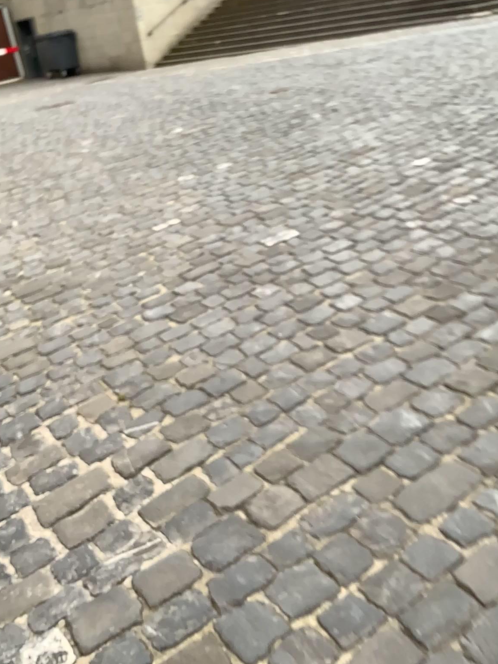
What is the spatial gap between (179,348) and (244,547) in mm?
1194

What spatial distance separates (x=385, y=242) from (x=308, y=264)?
0.43m

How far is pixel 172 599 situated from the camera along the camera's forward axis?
5.80ft

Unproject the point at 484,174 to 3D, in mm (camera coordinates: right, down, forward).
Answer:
(1422, -949, 4180)

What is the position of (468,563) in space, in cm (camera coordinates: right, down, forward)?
(53, 56, 172)

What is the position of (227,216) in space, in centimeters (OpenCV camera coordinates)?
(-14, -74, 441)

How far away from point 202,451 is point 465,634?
1.00 meters

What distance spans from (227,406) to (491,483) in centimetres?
94

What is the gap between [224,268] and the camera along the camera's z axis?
3.62 meters

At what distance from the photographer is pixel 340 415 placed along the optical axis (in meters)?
2.33

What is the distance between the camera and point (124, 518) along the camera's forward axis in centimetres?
207

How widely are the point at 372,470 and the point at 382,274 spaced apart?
4.48 feet

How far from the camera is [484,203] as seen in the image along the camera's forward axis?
12.3ft

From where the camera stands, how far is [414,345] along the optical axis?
2.63m

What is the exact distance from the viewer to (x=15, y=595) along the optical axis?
6.19 feet

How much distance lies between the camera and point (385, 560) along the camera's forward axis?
1.77 metres

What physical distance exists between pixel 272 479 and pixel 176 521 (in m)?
0.31

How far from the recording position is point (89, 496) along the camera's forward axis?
86.4 inches
